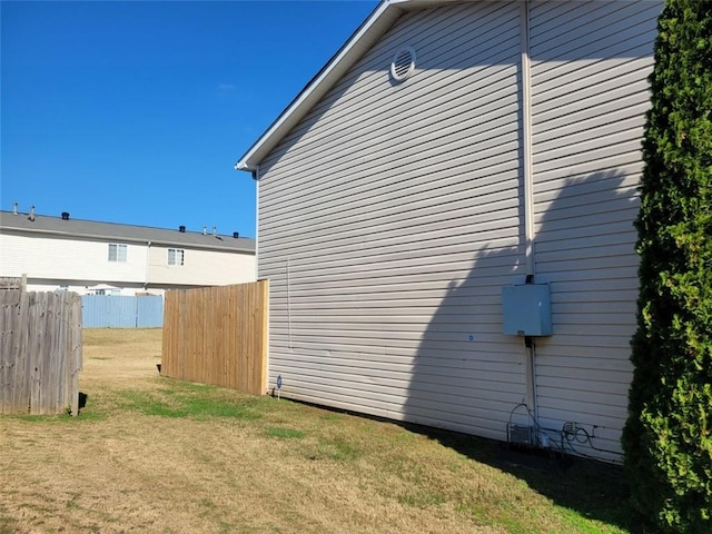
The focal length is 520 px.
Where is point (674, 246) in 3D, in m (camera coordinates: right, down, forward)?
(2.20, -0.14, 3.58)

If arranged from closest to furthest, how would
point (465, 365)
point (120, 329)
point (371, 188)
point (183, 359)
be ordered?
point (465, 365)
point (371, 188)
point (183, 359)
point (120, 329)

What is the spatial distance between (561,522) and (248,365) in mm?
7136

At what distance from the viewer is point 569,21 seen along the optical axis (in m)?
5.80

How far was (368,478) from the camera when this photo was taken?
4.88 m

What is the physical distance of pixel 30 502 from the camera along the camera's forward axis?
403 centimetres

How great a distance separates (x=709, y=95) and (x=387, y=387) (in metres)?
5.31

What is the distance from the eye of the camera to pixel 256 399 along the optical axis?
921 centimetres

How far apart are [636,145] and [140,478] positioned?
5.71 meters

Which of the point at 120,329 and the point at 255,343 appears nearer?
the point at 255,343

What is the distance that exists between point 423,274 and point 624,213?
8.87ft

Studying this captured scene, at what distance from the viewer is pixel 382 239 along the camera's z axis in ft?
25.4

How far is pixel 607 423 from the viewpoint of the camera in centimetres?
514

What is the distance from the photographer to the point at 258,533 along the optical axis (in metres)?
3.65

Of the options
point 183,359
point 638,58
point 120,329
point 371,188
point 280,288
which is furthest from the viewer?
point 120,329

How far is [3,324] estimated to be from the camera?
7230 millimetres

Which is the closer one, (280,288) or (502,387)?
(502,387)

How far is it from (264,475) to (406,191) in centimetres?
427

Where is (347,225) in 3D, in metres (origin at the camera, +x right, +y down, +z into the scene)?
(-0.14, -0.68, 8.38)

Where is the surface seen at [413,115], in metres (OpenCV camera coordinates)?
(0.83, -2.19, 7.47)

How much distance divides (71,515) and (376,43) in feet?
24.1

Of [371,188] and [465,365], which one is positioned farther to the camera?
[371,188]

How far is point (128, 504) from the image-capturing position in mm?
4062
